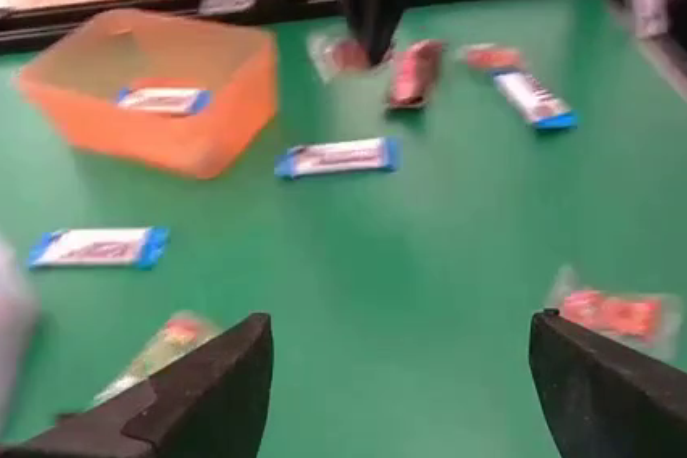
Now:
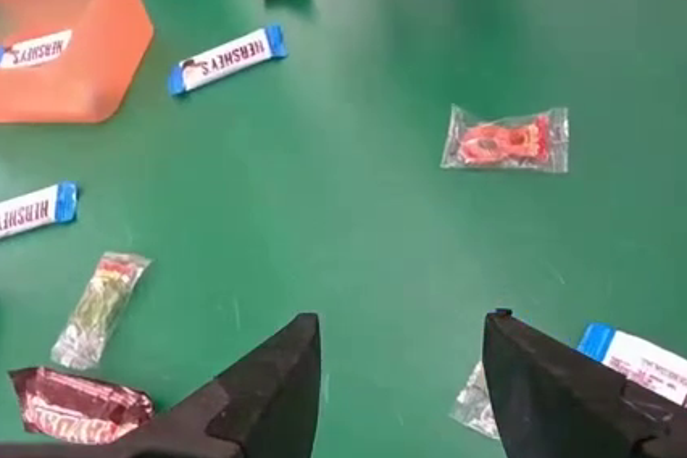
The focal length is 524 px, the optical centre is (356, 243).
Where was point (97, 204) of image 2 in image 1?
[177, 255]
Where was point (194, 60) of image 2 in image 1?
[308, 149]
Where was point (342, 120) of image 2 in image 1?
[442, 244]
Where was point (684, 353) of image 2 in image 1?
out of view
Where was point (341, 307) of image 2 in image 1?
[410, 437]
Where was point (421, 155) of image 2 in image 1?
[517, 301]
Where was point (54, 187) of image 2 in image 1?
[145, 230]
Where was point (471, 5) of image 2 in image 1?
[583, 171]
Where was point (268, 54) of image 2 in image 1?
[379, 163]
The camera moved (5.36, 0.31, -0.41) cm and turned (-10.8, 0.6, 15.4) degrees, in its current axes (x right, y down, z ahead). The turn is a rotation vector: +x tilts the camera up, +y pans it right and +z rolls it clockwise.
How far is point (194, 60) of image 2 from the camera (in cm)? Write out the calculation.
Same point in image 1: (308, 149)
Lens distortion: small
Corrected for the turn = (308, 149) rotated by (10.8, -0.6, -15.4) degrees = (262, 61)
Shift in x = 262 − 194 = 68 px
Pixels from centre = 262 − 356 = -94 px
Depth = (focal length × move right − pixels from centre × move ahead) ÷ shift = (524 × 5.36 − (-94) × (-0.41)) ÷ 68 = (2808.64 − 38.54) ÷ 68 = 2770.1 ÷ 68 = 40.7 cm
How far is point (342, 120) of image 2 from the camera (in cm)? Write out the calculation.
Same point in image 1: (442, 244)
Lens distortion: small
Corrected for the turn = (442, 244) rotated by (10.8, -0.6, -15.4) degrees = (422, 123)
Shift in x = 422 − 342 = 80 px
Pixels from centre = 422 − 356 = 66 px
Depth = (focal length × move right − pixels from centre × move ahead) ÷ shift = (524 × 5.36 − 66 × (-0.41)) ÷ 80 = (2808.64 − (-27.06)) ÷ 80 = 2835.7 ÷ 80 = 35.4 cm
